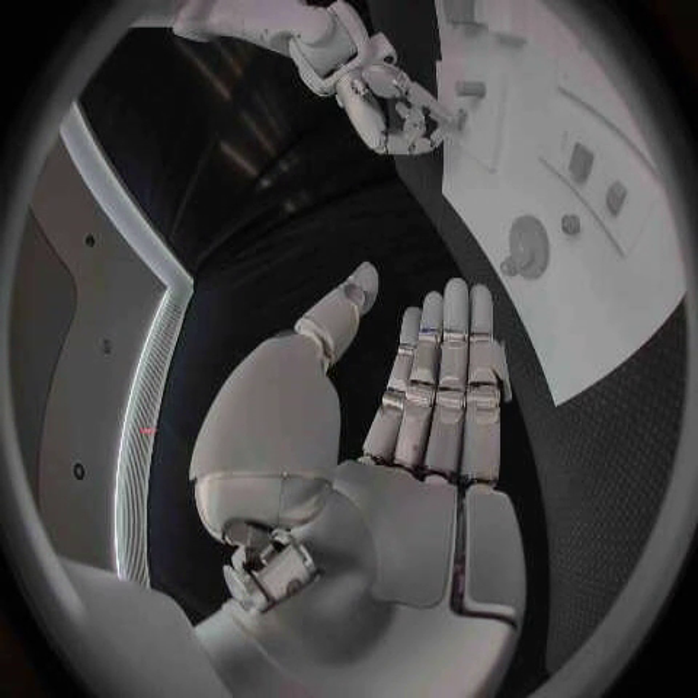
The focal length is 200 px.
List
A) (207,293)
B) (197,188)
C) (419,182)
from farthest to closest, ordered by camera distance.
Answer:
(207,293) → (197,188) → (419,182)

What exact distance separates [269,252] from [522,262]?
5.368ft

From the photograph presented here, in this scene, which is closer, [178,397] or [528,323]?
[528,323]

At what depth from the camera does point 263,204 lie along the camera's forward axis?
1309 mm

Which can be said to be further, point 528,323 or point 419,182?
point 419,182

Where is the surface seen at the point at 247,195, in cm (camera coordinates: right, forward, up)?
(-79.0, 121.9, 94.8)

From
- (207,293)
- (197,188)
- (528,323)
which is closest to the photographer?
(528,323)

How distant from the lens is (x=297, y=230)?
1.443 metres

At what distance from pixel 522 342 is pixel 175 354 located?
2.294 m

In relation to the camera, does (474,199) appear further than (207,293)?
No

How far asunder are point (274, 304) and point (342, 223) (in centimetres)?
65.6

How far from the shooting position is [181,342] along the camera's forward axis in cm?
147.7

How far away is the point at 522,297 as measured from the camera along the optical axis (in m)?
0.214

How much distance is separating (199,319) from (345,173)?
1552 millimetres

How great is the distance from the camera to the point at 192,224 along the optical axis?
4.197 ft

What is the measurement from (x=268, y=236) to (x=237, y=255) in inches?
14.23

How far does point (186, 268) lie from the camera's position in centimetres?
164.7

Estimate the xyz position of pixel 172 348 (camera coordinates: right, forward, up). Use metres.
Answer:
(-1.751, 1.473, 0.020)

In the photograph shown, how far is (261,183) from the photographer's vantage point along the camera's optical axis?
3.836ft

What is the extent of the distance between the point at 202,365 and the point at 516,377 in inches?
67.46

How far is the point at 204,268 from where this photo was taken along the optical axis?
170.0cm

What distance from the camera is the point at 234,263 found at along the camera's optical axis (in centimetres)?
157.4

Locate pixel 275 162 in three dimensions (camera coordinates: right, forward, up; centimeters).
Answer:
(-51.8, 106.4, 102.9)
